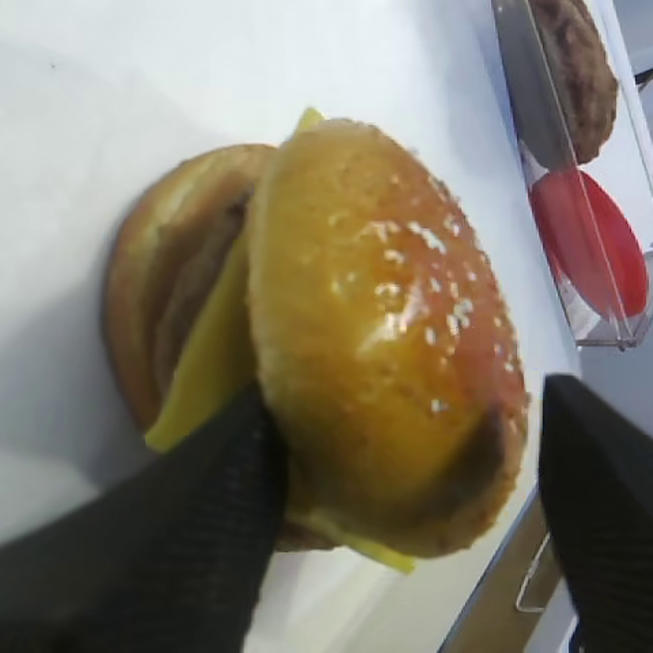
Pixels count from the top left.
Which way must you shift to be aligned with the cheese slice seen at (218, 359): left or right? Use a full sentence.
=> To grasp the cheese slice seen at (218, 359), the jaws have to slide left.
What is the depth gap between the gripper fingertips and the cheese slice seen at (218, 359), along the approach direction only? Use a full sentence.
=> Counting only the direction the gripper points, the cheese slice seen at (218, 359) is ahead of the jaw tips by 9 mm.
